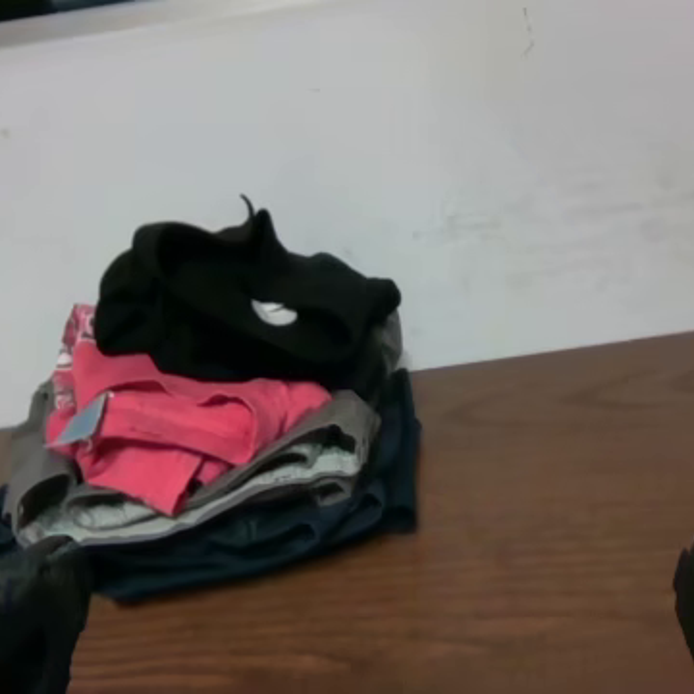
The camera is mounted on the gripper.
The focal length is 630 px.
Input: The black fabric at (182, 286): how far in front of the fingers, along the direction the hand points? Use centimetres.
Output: 28.3 centimetres
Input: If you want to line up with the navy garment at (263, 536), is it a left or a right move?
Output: left
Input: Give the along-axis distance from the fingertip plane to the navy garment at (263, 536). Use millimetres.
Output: 217 millimetres
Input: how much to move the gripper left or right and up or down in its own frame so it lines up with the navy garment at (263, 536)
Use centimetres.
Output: 7.4 centimetres to the left; 19.6 centimetres down
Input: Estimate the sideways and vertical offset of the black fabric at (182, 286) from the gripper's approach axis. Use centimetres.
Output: 12.3 centimetres to the left; 6.1 centimetres down
